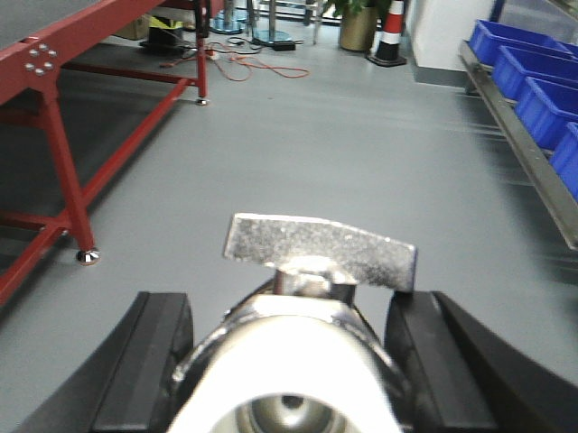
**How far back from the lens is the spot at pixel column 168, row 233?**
About 5.7 feet from the camera.

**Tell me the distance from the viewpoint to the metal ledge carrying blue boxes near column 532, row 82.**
Roughly 6.2 feet.

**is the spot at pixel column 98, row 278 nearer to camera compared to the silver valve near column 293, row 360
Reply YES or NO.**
NO.

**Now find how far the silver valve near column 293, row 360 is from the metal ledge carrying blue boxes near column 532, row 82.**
Best guess: 6.9 feet.

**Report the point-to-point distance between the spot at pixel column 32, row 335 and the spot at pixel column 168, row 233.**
Estimated: 1.8 feet.

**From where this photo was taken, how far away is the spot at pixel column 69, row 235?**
I'd say 5.6 feet.

